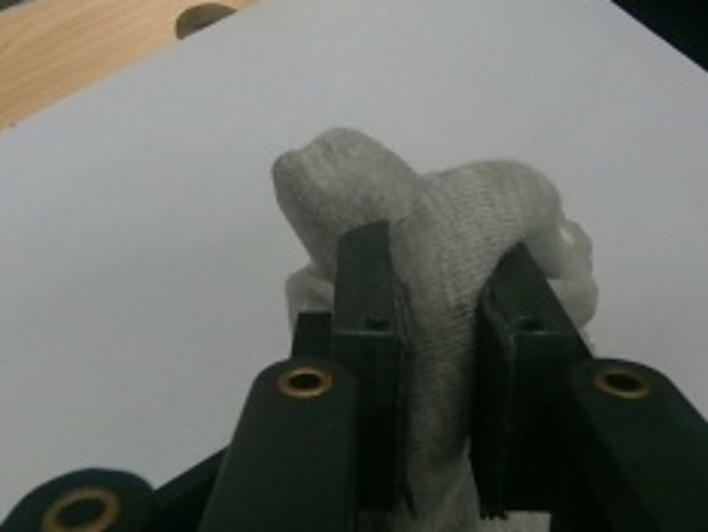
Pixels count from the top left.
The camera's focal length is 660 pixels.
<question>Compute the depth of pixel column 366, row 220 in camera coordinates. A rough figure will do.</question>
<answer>5 inches</answer>
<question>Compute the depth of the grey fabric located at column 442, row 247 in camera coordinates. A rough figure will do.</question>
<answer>4 inches</answer>
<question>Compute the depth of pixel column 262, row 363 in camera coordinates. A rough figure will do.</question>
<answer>13 inches</answer>
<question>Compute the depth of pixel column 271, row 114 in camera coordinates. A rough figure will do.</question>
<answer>15 inches</answer>
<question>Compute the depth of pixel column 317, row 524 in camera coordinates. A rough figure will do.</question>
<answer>2 inches</answer>
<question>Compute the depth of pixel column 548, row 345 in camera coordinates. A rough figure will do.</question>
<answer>3 inches</answer>
